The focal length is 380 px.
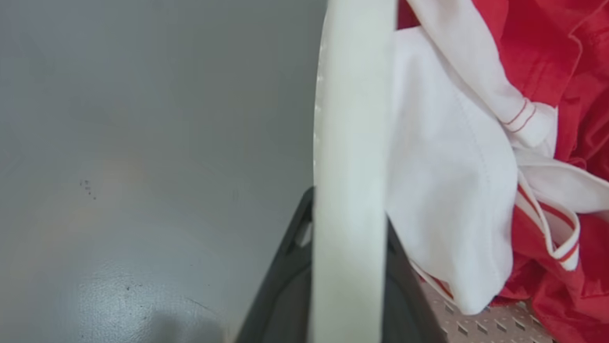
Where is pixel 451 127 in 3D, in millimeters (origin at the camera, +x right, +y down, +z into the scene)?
(50, -15, 127)

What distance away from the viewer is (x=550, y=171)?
0.442ft

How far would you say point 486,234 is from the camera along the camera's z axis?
13.0 cm

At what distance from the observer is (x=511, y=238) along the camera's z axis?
0.139 meters

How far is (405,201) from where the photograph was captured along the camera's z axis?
133 millimetres

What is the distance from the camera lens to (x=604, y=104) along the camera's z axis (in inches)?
6.71

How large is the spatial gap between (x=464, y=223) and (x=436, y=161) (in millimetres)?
23

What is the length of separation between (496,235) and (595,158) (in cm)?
9.0

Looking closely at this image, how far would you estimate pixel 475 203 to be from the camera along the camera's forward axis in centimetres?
12.5

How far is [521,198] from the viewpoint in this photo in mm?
131

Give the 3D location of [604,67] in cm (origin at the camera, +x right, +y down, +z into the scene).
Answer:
(13.6, -4.7, 16.4)

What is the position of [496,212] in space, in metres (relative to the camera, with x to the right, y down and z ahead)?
(0.068, 0.015, 0.131)

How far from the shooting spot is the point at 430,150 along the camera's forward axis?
0.128 m

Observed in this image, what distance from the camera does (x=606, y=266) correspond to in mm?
137
